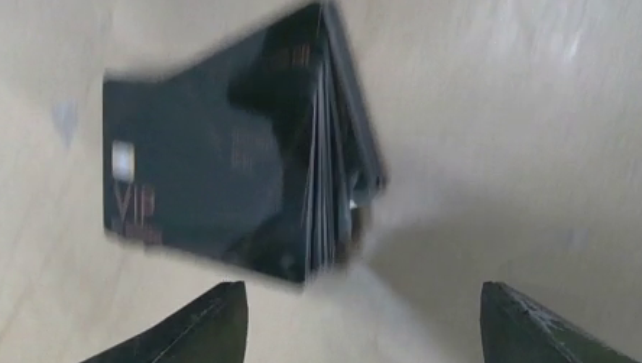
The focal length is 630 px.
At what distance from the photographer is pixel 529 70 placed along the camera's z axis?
0.14 metres

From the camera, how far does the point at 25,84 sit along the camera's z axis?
257 millimetres

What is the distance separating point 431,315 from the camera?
0.526ft

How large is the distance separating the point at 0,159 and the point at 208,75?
14.0 centimetres

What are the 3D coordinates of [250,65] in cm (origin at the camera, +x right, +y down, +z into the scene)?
(-1.9, -3.1, 17.3)

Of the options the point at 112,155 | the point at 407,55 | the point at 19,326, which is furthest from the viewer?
the point at 19,326

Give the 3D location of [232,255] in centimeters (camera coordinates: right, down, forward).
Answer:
(-2.5, 2.1, 18.4)

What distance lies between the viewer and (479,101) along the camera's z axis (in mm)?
147

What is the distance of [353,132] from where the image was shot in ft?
0.53

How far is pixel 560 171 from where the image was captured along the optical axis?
0.14 metres

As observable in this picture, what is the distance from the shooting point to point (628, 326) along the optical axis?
0.13m

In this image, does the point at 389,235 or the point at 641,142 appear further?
the point at 389,235

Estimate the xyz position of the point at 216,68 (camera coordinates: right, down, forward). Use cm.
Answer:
(-2.9, -3.2, 18.0)

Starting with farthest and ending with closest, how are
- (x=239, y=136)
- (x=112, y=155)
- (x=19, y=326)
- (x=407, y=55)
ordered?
1. (x=19, y=326)
2. (x=112, y=155)
3. (x=239, y=136)
4. (x=407, y=55)

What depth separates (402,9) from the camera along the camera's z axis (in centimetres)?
15.7

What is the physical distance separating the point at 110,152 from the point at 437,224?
0.11 m

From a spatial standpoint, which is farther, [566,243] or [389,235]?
[389,235]

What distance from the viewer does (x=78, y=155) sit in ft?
0.79

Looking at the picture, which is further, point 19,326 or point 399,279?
point 19,326

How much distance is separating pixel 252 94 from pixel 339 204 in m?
0.04

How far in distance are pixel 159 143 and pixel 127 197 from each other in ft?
0.08

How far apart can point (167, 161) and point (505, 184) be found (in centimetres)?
10.3
